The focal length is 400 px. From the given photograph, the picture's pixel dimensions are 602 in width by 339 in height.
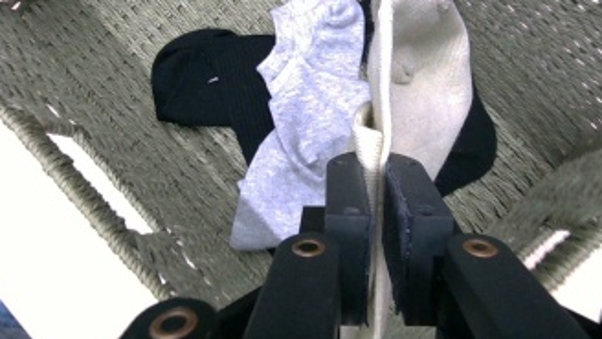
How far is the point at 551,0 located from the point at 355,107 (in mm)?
131

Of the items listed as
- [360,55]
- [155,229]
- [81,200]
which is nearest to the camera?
[81,200]

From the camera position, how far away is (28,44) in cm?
30.7

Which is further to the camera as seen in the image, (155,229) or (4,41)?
(4,41)

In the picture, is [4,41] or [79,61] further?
[79,61]

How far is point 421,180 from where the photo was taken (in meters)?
0.089

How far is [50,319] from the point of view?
0.332 meters

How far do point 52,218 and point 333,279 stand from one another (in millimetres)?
336

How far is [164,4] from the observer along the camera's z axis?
0.320 metres

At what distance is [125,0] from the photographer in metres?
0.325

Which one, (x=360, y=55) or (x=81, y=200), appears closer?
(x=81, y=200)

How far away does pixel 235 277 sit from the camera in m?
0.274

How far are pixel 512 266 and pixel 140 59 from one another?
1.052ft

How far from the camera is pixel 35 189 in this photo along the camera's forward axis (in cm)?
33.4

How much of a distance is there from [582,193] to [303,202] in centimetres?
16.8

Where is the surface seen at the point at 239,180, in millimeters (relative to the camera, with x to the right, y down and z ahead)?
(-43, 8, 292)

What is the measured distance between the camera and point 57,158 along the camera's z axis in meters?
0.210

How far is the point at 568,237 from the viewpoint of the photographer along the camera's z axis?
0.182m

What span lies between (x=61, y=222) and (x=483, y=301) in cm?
35.0

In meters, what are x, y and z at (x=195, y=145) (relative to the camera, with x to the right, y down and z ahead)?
(-0.080, -0.018, 0.313)

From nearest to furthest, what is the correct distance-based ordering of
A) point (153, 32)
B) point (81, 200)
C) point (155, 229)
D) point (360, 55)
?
1. point (81, 200)
2. point (155, 229)
3. point (360, 55)
4. point (153, 32)

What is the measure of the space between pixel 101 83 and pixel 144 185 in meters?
0.109

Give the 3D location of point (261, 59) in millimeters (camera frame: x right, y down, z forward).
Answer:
(-28, -80, 290)
